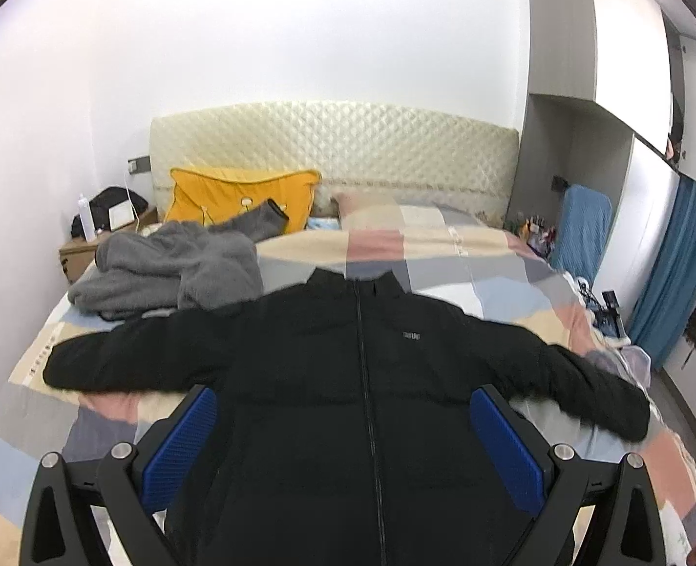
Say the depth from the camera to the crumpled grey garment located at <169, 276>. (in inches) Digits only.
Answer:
27.0
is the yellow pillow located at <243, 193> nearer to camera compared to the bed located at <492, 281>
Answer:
Nope.
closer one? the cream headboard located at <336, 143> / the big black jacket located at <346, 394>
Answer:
big black jacket
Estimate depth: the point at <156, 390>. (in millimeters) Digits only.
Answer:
437
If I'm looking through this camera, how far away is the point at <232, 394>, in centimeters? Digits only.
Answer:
43.6
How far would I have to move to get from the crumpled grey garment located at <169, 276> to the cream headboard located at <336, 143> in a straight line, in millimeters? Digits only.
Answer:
854
